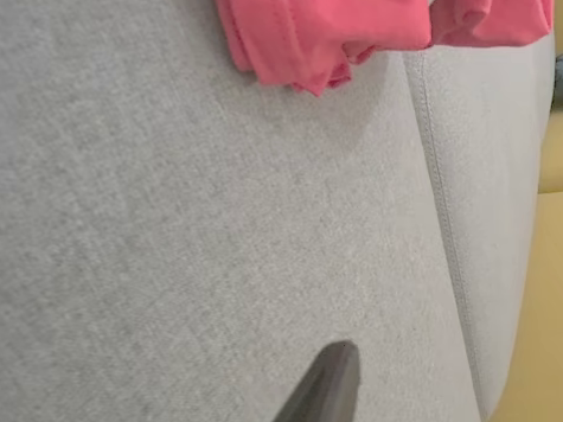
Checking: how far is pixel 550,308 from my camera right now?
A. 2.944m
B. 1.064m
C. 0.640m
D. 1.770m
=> B
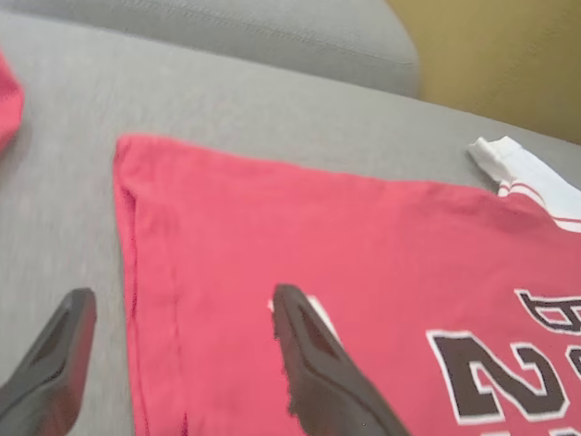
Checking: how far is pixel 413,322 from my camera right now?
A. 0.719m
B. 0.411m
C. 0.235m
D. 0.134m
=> C
